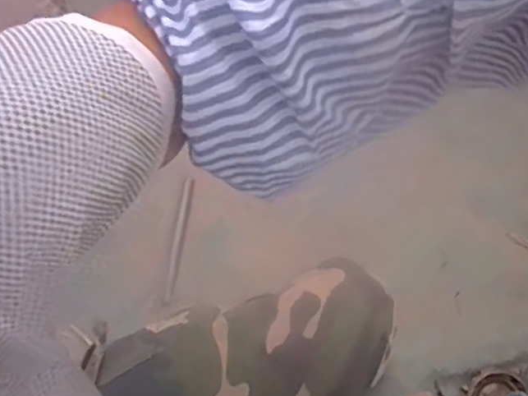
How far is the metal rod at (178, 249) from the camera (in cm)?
113.7
